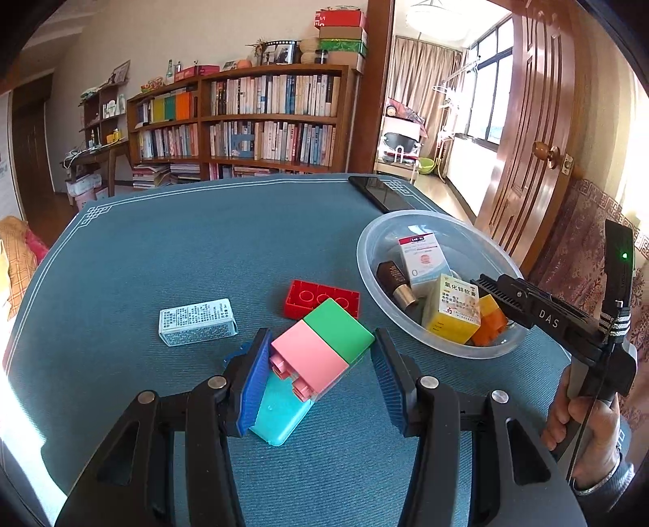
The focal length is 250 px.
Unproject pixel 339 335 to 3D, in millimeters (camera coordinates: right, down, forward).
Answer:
(9, 29, 112)

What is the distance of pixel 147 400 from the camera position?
0.061m

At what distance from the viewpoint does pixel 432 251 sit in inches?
10.12

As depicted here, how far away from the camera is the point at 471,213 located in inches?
101.60

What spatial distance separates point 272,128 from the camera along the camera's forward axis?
1092mm

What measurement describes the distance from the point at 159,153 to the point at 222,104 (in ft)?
2.197

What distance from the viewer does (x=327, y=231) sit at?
34.6 cm

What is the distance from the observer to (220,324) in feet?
0.607

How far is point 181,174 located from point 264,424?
5.406 feet

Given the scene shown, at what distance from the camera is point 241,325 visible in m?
0.211

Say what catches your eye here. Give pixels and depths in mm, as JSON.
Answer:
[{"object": "brown bottle", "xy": [395, 281], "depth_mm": 245}, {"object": "teal case", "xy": [280, 410], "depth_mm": 145}, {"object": "red brick", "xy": [308, 296], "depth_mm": 222}, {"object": "white printed box", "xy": [197, 322], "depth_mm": 179}, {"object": "orange block", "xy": [489, 320], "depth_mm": 197}]

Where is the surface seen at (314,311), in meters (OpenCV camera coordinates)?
(-0.003, 0.019, 0.118)

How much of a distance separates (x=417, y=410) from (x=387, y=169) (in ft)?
11.018

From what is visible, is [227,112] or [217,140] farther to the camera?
[217,140]

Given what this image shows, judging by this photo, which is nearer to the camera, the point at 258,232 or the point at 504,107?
the point at 258,232

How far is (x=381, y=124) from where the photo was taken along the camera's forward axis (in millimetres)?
1120

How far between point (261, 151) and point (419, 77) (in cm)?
422.5
